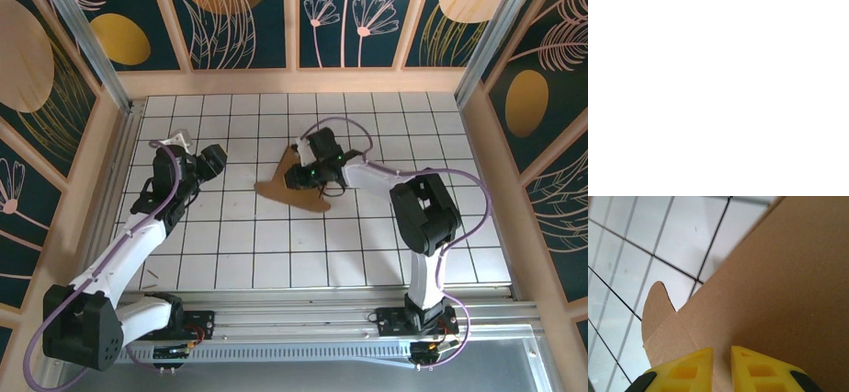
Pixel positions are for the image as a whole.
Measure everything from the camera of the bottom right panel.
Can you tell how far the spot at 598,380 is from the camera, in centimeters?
The spot at 598,380 is at a depth of 31.7 centimeters.

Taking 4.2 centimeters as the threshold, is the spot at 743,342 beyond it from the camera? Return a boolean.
true

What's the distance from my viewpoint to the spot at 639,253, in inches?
The spot at 639,253 is at a depth of 10.5 inches.

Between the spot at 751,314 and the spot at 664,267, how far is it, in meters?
The vector from the spot at 664,267 to the spot at 751,314 has a length of 0.172 meters.

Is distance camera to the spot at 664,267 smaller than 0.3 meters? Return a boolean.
true

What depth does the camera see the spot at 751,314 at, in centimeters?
Along the camera's viewing axis, the spot at 751,314 is 9.7 centimeters out.

